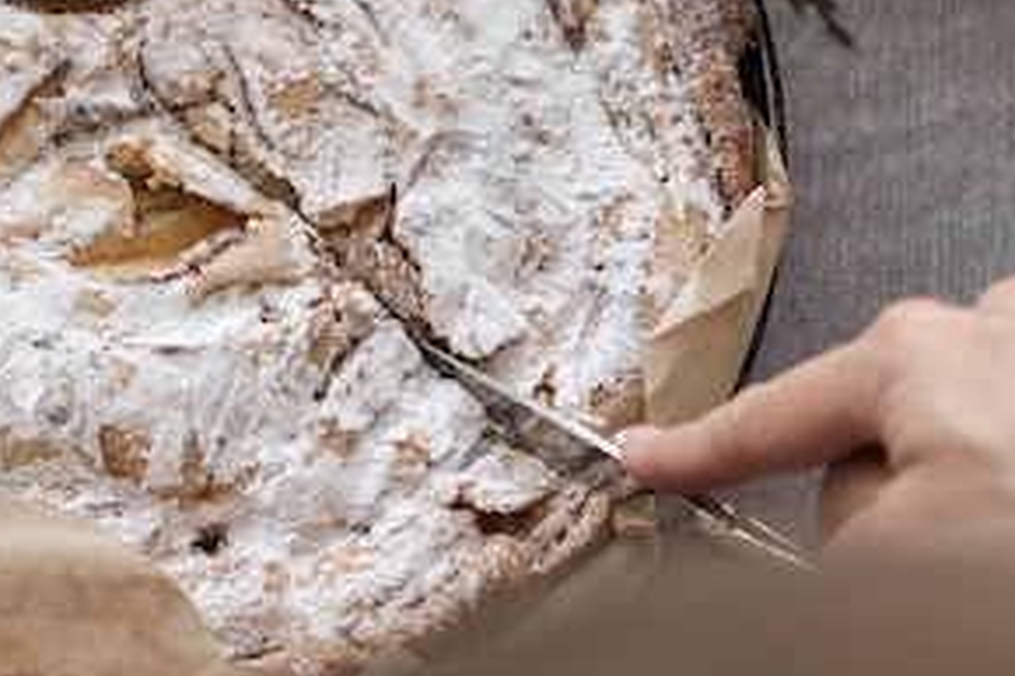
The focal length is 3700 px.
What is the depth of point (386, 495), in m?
0.830
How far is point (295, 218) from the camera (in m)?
0.852
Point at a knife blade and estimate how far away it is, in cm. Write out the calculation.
Position in the image: (610, 450)
Edges: (414, 341), (813, 562)
Apparent span = sqrt((813 - 414)^2 + (562 - 341)^2) = 456 px
True span ≈ 10.0 cm
Depth = focal length * true span / apparent span = 3700 * 10.0 / 456 = 81.1 cm
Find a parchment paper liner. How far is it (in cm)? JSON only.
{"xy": [19, 548], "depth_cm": 78.1}
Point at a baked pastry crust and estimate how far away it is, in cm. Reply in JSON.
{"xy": [162, 110], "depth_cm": 86.1}
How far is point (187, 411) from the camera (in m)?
0.821
